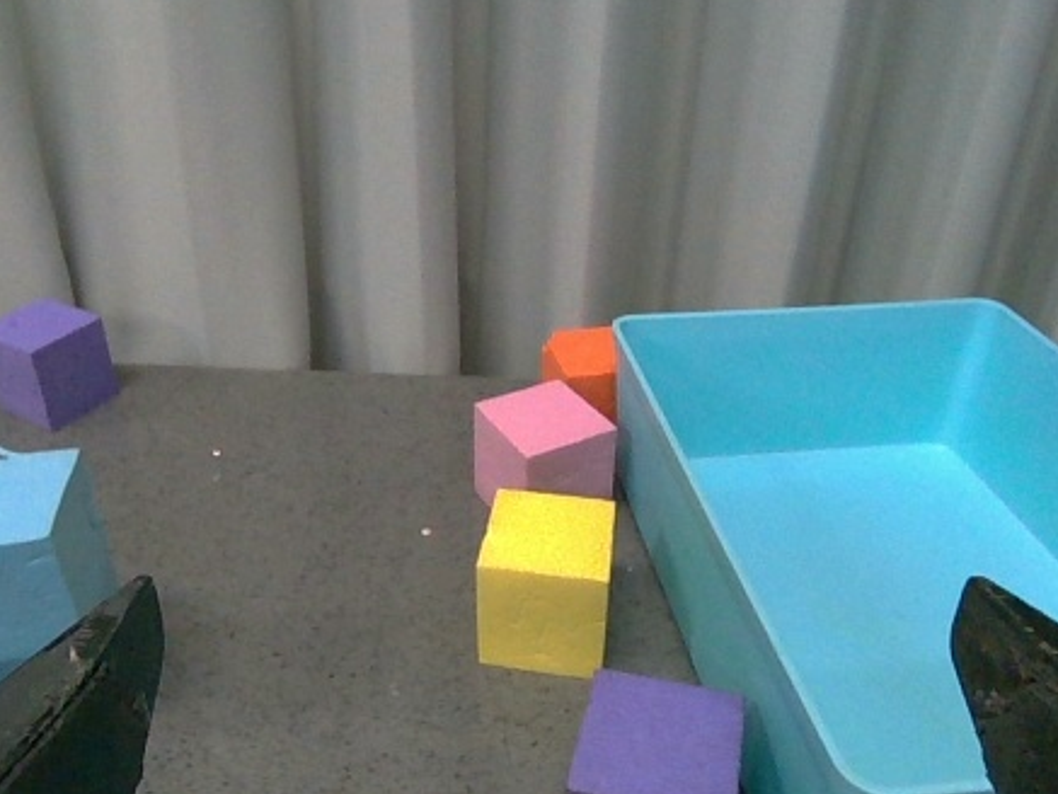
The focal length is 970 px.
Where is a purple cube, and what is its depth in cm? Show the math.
Position in the image: (47, 357)
Endpoints: (22, 306), (75, 417)
Size in pixels = sqrt((75 - 22)**2 + (417 - 306)**2) = 123 px
True size ~ 8.5 cm
Distance = focal length * true size / size in pixels = 970 * 8.5 / 123 = 67.0 cm
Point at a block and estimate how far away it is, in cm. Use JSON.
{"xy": [659, 749], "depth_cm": 34.3}
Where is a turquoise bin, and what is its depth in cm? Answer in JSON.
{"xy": [831, 461], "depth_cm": 60.4}
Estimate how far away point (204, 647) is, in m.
0.470
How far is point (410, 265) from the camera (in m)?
0.667
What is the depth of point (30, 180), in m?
0.649
